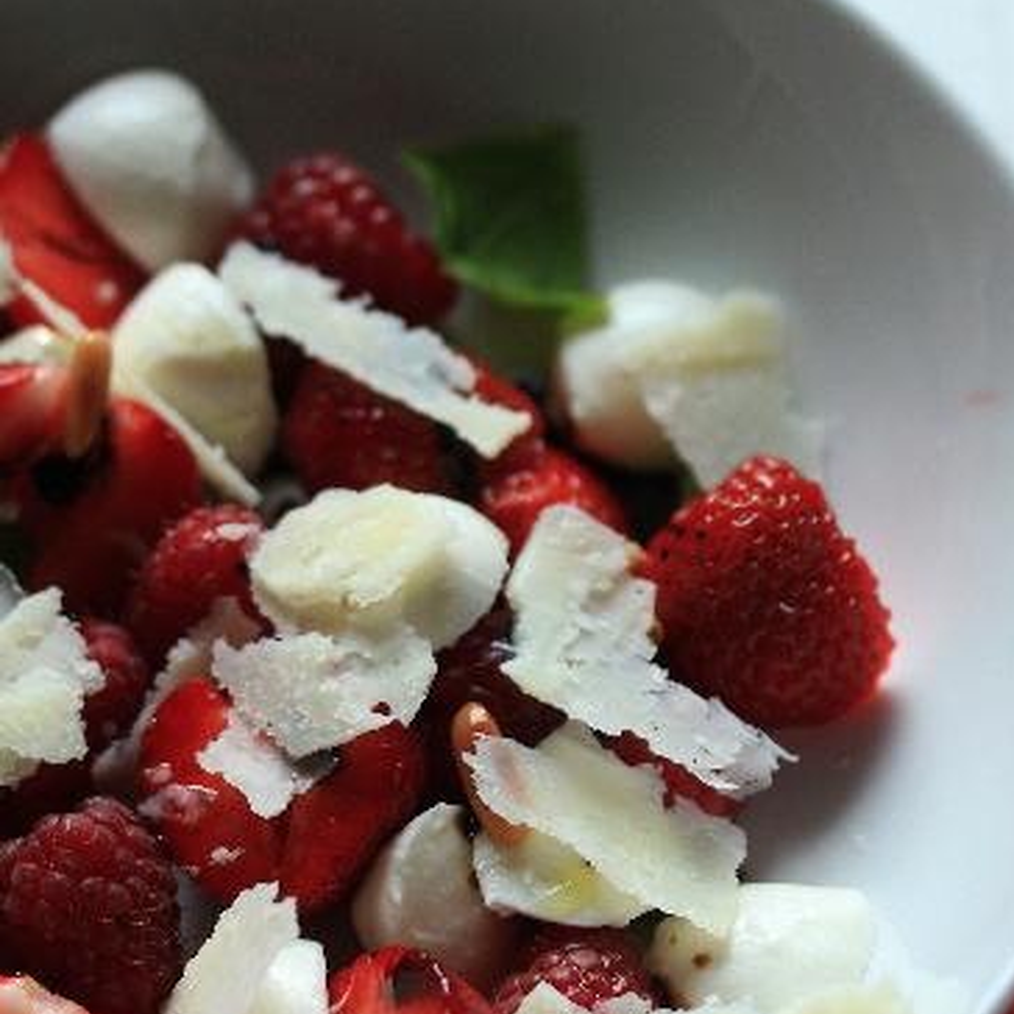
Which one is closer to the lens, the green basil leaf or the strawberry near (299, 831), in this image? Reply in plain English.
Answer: Closer: the strawberry
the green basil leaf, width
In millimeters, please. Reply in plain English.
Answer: 21 millimeters or so.
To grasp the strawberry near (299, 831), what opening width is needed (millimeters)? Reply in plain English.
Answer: Just about 29 millimeters.
